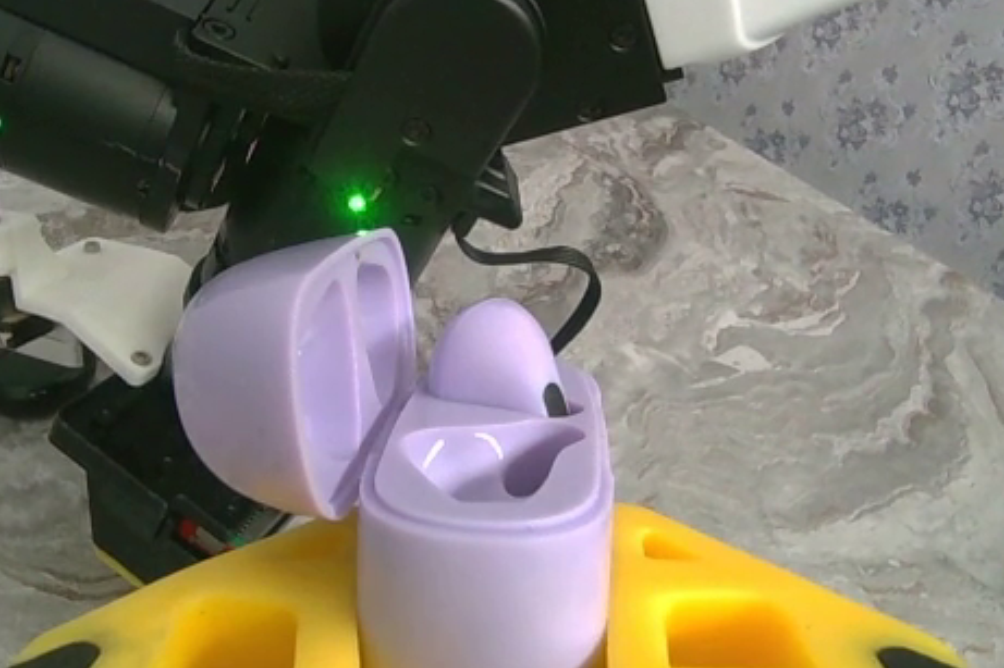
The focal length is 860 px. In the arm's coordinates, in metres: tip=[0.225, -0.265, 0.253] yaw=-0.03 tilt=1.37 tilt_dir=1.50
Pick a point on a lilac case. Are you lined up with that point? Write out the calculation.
Lilac case: at (255, 368)
Spot straight below the gripper: (484, 559)
Offset right in the image ≈ -0.026 m
Offset up in the image ≈ -0.005 m, ignoring height (the point only appears above the landing spot because of the viewpoint)
Image right, in the arm's axes = (cos(yaw), sin(yaw)) = (cos(-0.03), sin(-0.03)) = (1.000, -0.030)
Image up, in the arm's axes = (-sin(yaw), cos(yaw)) = (0.030, 1.000)
Move = offset right × image right + offset up × image up = -0.026 × (1.000, -0.030) + (-0.005) × (0.030, 1.000) = (-0.026, -0.004) m
New position = tip + move = (0.225, -0.265) + (-0.026, -0.004) = (0.199, -0.269) m
Distance to move = √((-0.026)² + (-0.004)²) = 0.026 m
Lined up (within 0.02 m)? 0.026 ≥ 0.02, so no
